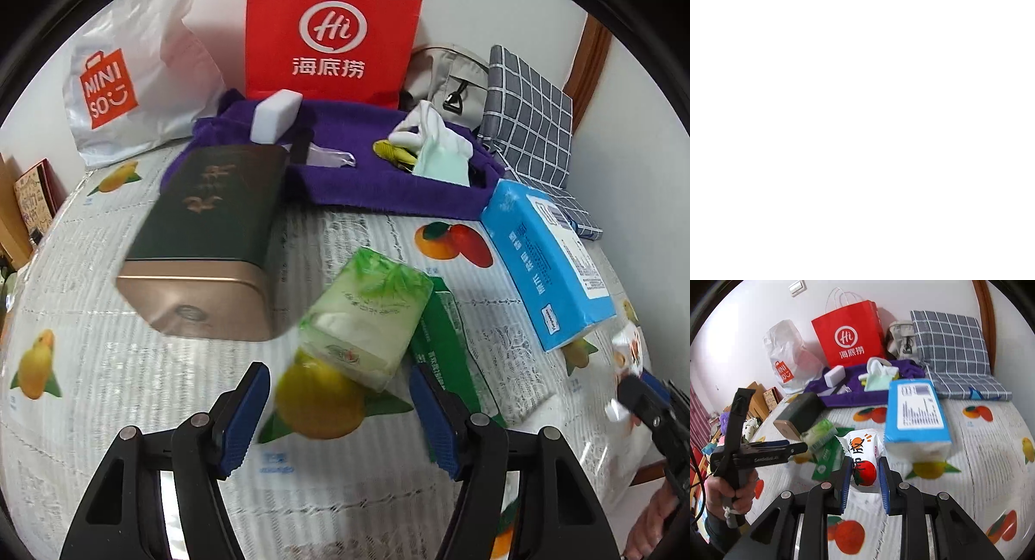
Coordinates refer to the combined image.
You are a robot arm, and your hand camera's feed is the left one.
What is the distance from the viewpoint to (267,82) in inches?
10.27

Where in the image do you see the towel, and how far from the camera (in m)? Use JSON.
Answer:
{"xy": [346, 186], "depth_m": 0.196}

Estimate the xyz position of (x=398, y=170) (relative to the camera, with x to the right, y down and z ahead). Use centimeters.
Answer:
(6.4, -14.1, 26.1)

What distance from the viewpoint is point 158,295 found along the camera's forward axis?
10.4cm

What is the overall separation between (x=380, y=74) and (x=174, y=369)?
1.345 ft

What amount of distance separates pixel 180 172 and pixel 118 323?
11.3 cm

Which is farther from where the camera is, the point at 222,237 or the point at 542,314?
the point at 542,314

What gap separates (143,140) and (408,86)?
0.39 m

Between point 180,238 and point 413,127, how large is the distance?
0.27 metres

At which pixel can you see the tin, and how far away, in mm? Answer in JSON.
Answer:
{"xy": [207, 242], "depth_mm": 106}

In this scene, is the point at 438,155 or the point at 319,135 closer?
the point at 438,155

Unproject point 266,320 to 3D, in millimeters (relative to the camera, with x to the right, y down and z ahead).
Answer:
(-38, 10, 132)

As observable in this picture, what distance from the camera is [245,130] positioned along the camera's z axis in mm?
259

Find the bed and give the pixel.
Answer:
[107, 387]

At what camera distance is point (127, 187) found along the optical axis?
0.685 ft

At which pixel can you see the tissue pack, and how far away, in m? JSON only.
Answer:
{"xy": [371, 319], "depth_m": 0.137}

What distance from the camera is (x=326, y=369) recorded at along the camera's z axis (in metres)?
0.15

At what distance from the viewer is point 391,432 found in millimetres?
132

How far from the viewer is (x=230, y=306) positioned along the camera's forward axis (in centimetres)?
11.7

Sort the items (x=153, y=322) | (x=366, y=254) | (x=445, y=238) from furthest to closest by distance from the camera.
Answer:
1. (x=445, y=238)
2. (x=366, y=254)
3. (x=153, y=322)

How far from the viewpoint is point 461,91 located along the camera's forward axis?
0.29 metres
